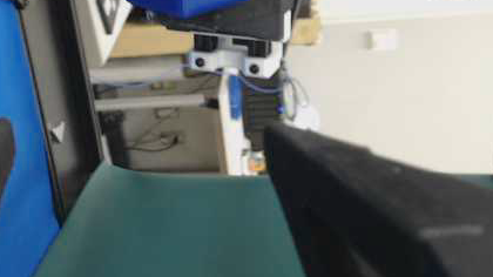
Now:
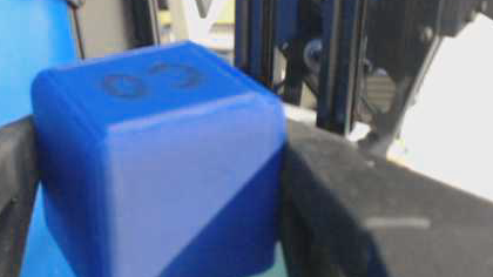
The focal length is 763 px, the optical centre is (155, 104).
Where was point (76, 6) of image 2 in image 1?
[22, 7]
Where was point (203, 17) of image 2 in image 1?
[108, 33]
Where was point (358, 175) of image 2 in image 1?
on the gripper
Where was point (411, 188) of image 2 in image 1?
on the gripper
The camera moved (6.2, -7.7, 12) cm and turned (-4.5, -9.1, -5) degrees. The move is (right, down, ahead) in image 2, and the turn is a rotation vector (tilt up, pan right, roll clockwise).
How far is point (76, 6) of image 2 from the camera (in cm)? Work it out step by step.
Same point in image 1: (22, 7)
Lens distortion: small
Without the rotation = (22, 7) rotated by (4.5, 9.1, 5) degrees = (155, -59)
Disparity in x = 155 - 76 = 79 px
Pixels from centre = 155 - 155 = 0 px
Depth = (focal length * move right - pixels from centre * move ahead) / disparity = (763 * 6.2 - 0 * 12) / 79 = (4730.6 - 0) / 79 = 4730.6 / 79 = 59.9 cm
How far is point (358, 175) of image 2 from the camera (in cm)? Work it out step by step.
Same point in image 1: it moves with the camera, so can't triangulate
Depth: about 11.2 cm
